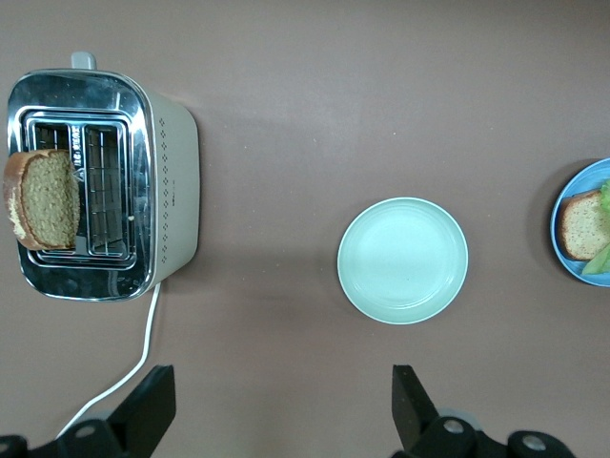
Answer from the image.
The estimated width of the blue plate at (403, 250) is 19.9 centimeters.
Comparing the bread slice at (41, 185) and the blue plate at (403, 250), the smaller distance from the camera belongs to the bread slice.
